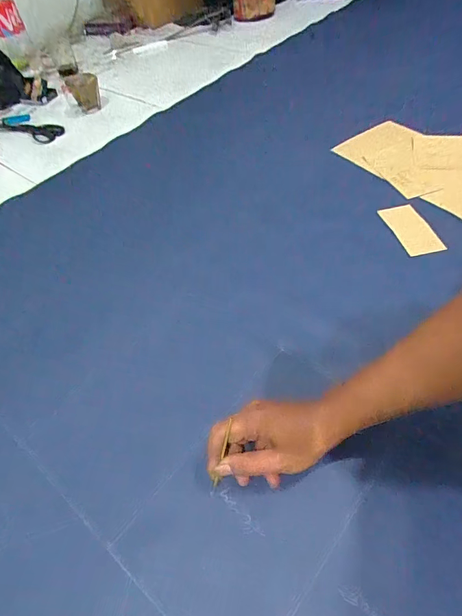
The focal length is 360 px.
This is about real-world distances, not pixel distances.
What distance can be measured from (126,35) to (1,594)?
4.950 feet

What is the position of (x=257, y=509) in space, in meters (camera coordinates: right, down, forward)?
(0.028, 0.210, 0.360)

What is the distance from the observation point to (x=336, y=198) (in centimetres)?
69.8

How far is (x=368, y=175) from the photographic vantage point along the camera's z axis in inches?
28.23

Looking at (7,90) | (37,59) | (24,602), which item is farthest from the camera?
(37,59)

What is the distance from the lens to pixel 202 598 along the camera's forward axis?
314 mm

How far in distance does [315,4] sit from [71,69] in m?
0.884

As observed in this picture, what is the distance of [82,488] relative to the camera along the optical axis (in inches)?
15.29

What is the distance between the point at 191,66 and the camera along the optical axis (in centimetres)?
129.2

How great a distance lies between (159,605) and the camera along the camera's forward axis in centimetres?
31.0

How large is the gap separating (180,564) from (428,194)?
0.682m

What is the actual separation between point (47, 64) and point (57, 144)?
1.379 ft

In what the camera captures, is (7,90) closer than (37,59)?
Yes

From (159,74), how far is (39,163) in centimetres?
63.0

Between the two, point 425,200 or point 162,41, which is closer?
point 425,200

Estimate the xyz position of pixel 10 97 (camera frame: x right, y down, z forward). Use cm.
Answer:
(-57.5, -54.3, 99.5)

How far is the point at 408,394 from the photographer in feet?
1.075

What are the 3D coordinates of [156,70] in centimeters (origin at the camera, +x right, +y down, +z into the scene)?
(-24.0, -75.7, 124.6)

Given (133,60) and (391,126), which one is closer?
(391,126)

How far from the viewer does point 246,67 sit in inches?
45.75

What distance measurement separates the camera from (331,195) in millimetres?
706

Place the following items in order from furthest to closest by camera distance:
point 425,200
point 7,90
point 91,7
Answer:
point 91,7, point 7,90, point 425,200

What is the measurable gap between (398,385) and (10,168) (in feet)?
2.943
